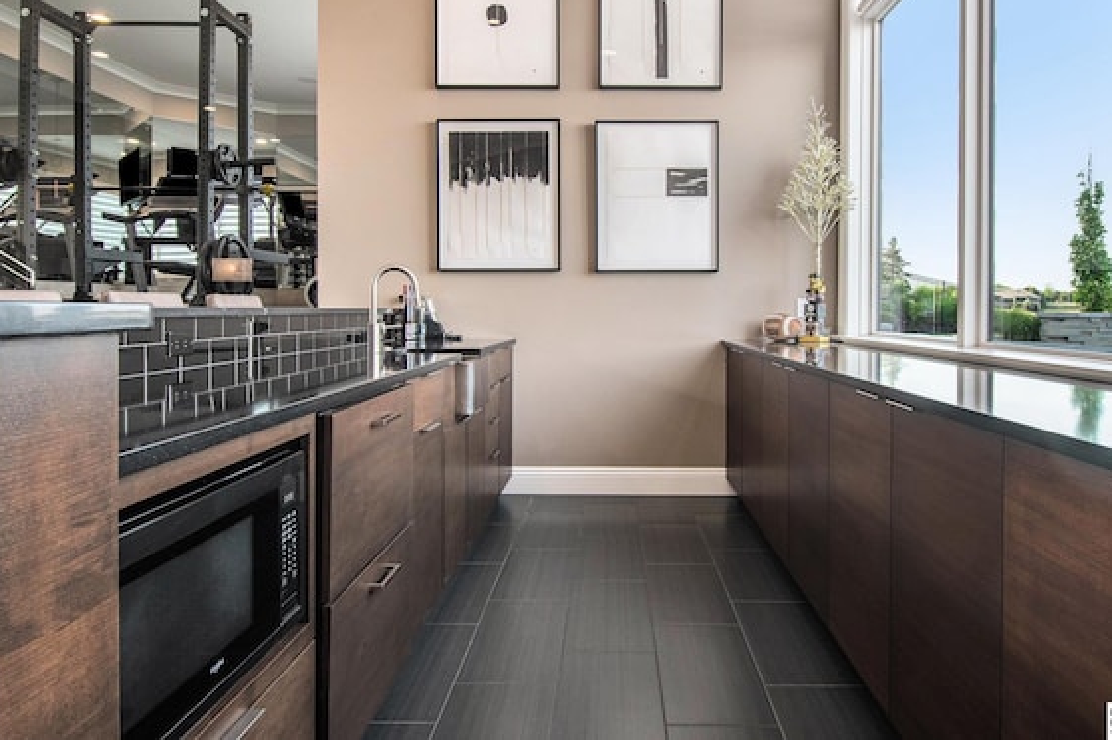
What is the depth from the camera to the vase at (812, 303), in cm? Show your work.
Opposite edges: (814, 272), (815, 342)
Real size parallel to the image plane ≈ 33.9 cm
Apparent size = √((815 − 814)² + (342 − 272)²) = 70 px
Focal length ≈ 610 px
Distance from the camera = focal length × real size ÷ apparent size = 610 × 33.9 ÷ 70 = 295.4 cm
